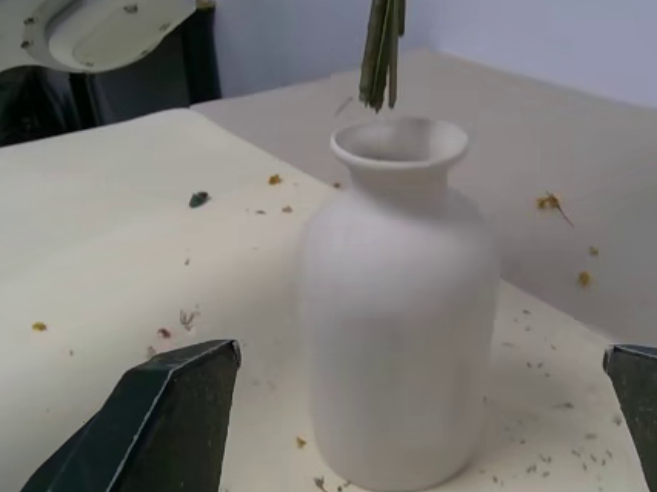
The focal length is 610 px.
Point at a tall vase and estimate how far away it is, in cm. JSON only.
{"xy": [399, 254], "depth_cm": 19.7}
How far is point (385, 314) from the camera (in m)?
0.202
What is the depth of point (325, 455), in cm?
26.1
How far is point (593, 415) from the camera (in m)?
0.288
